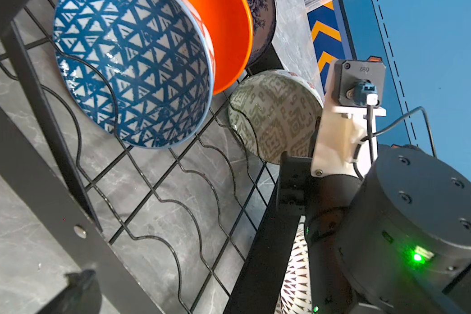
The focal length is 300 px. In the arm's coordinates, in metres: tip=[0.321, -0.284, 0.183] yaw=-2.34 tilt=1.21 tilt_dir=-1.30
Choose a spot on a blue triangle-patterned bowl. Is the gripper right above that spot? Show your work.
Blue triangle-patterned bowl: pixel (133, 55)
Where the gripper would land: (21, 287)
Offset right in the image ≈ 0.006 m
Offset up in the image ≈ 0.135 m
Image right, in the arm's axes = (cos(yaw), sin(yaw)) = (cos(-2.34), sin(-2.34)) = (-0.696, -0.718)
Image up, in the arm's axes = (-sin(yaw), cos(yaw)) = (0.718, -0.696)
Move = offset right × image right + offset up × image up = 0.006 × (-0.696, -0.718) + 0.135 × (0.718, -0.696) = (0.093, -0.098) m
Target = tip + move = (0.321, -0.284) + (0.093, -0.098) = (0.414, -0.382) m
Length of the move = √(0.093² + (-0.098)²) = 0.135 m
Lined up (within 0.02 m)? 0.135 ≥ 0.02, so no
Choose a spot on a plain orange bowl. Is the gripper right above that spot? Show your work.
Plain orange bowl: pixel (217, 12)
Where the gripper would land: (21, 287)
Offset right in the image ≈ 0.053 m
Offset up in the image ≈ 0.190 m
Image right, in the arm's axes = (cos(yaw), sin(yaw)) = (cos(-2.34), sin(-2.34)) = (-0.696, -0.718)
Image up, in the arm's axes = (-sin(yaw), cos(yaw)) = (0.718, -0.696)
Move = offset right × image right + offset up × image up = 0.053 × (-0.696, -0.718) + 0.190 × (0.718, -0.696) = (0.100, -0.170) m
Target = tip + move = (0.321, -0.284) + (0.100, -0.170) = (0.421, -0.454) m
Length of the move = √(0.100² + (-0.170)²) = 0.197 m
Lined up (within 0.02 m)? 0.197 ≥ 0.02, so no
